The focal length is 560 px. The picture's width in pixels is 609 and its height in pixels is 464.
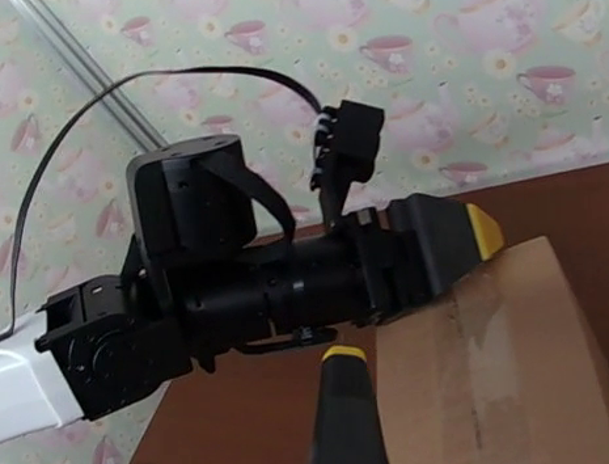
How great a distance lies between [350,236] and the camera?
1.082 feet

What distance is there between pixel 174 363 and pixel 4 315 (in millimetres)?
572

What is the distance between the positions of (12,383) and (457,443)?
0.24 metres

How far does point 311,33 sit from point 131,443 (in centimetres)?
67.1

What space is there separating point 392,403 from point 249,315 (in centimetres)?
9.7

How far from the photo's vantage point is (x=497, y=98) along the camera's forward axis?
606 mm

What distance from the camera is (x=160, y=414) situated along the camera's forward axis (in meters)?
0.77

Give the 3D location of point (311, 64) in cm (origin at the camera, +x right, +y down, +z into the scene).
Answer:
(0.6, -21.3, 68.7)

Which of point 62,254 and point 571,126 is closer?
point 571,126

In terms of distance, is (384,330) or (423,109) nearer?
(384,330)

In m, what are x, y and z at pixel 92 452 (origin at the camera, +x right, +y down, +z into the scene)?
(-0.337, 0.342, 0.763)

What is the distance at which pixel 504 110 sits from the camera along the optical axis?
0.61 m

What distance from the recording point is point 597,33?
486mm

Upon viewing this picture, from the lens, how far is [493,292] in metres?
0.32

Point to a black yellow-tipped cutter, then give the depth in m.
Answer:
(345, 425), 0.093 m

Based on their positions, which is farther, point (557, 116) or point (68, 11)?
point (68, 11)

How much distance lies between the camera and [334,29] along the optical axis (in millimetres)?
633

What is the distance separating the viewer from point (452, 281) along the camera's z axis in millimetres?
297
